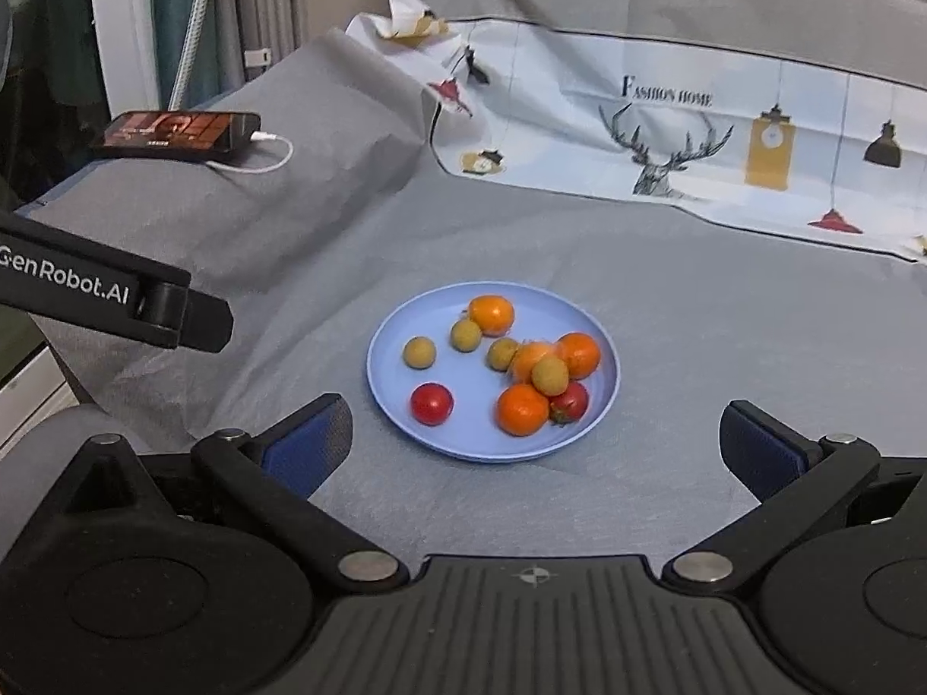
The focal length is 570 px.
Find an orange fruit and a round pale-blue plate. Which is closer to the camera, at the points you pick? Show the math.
Orange fruit: at (577, 349), depth ≈ 44.6 cm
Round pale-blue plate: at (472, 435), depth ≈ 39.9 cm
Comparison: 39.9 < 44.6
Closer to the camera: round pale-blue plate
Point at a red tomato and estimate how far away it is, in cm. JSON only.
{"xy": [429, 401], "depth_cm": 39.8}
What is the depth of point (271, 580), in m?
0.051
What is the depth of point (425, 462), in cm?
37.8
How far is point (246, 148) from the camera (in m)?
0.432
